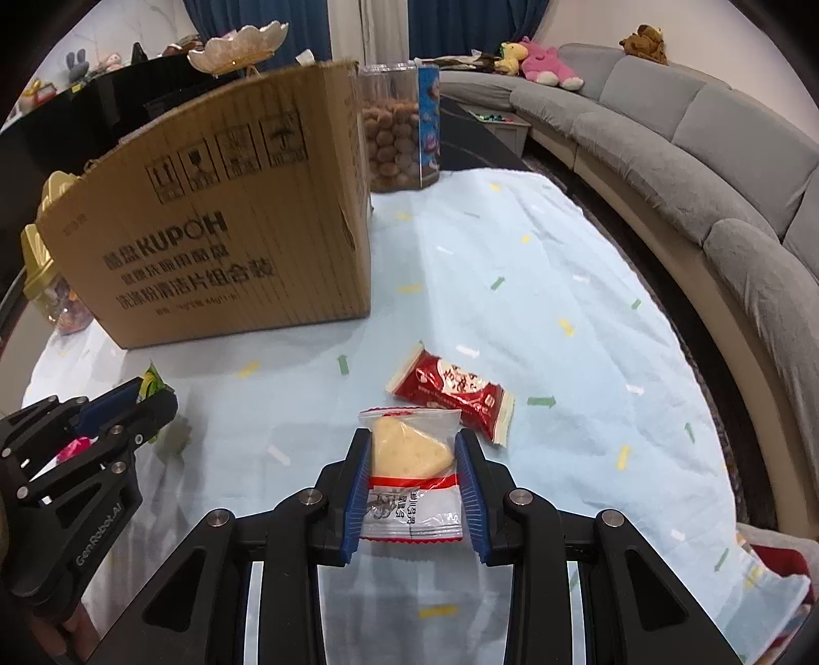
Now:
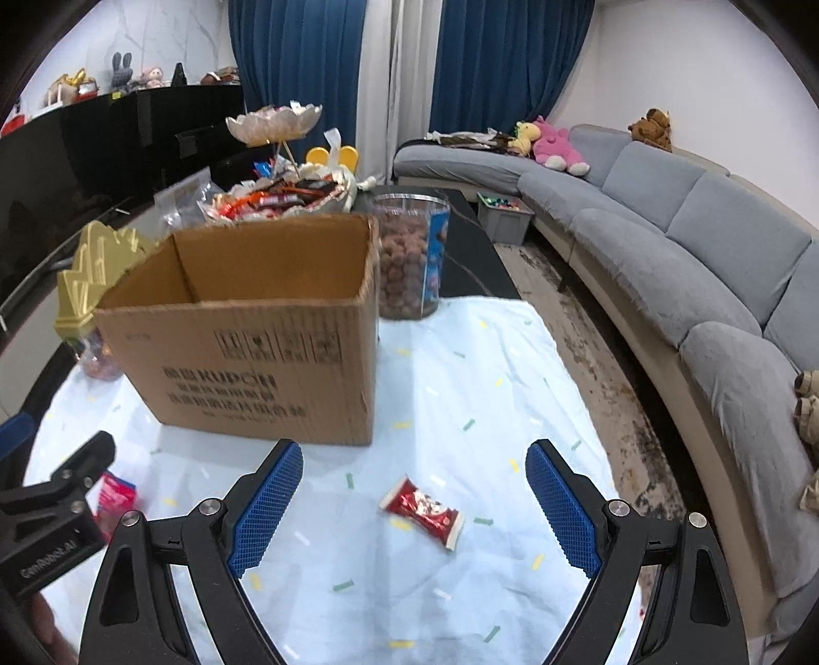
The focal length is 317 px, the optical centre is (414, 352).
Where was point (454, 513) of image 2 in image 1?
[499, 390]
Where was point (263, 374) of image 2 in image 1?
[208, 214]
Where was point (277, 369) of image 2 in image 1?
[223, 197]
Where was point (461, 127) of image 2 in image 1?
[443, 52]
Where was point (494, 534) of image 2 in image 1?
[559, 419]
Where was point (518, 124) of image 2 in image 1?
[503, 45]
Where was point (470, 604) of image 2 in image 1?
hidden
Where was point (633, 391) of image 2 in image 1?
[656, 296]
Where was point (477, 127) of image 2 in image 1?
[460, 51]
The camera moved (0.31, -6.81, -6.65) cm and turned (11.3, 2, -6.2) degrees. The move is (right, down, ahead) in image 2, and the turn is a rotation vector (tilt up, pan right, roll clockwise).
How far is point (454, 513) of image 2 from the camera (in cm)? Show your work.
Same point in image 1: (499, 390)
Lens distortion: too large to triangulate
Estimated depth ~ 21.3 cm
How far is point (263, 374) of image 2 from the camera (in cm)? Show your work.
Same point in image 1: (208, 214)
Lens distortion: too large to triangulate
Estimated depth ~ 19.2 cm
